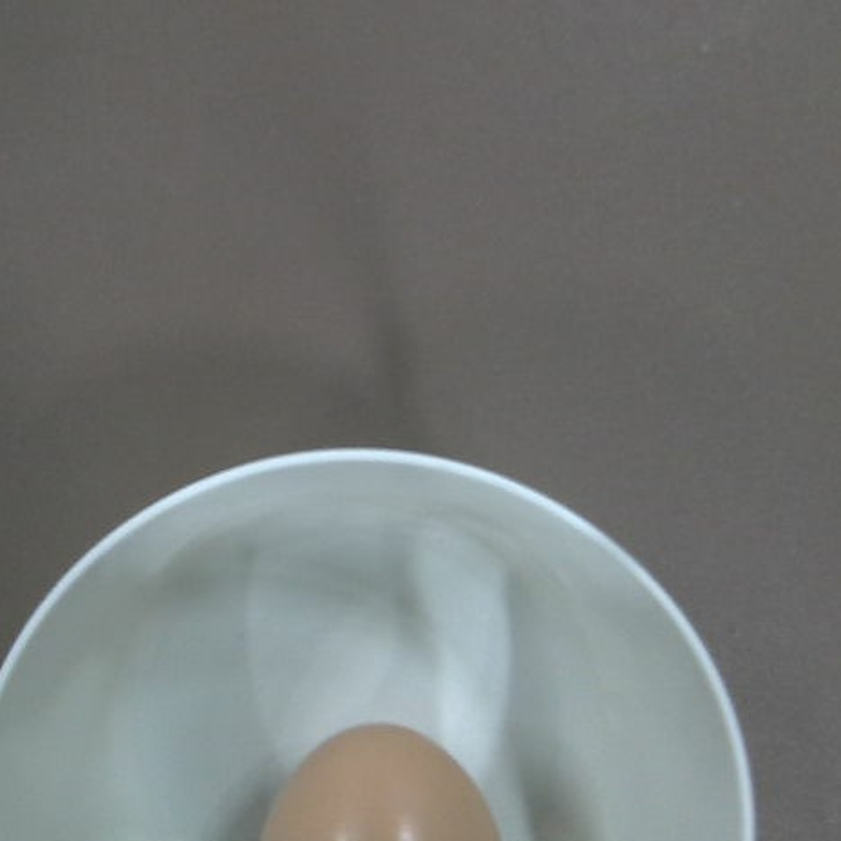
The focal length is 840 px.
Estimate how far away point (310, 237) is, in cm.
17.1
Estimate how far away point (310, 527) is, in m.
0.165
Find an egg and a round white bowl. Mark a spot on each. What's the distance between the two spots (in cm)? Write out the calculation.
Egg: pixel (378, 800), depth ≈ 14.5 cm
Round white bowl: pixel (299, 597), depth ≈ 16.7 cm
Offset in the image plane ≈ 3.4 cm
Depth offset = 16.7 - 14.5 = 2.2 cm
Straight-line distance = √(offset in the image plane² + depth offset²) = √(3.4² + 2.2²) = 4.0 cm
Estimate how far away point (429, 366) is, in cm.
17.2
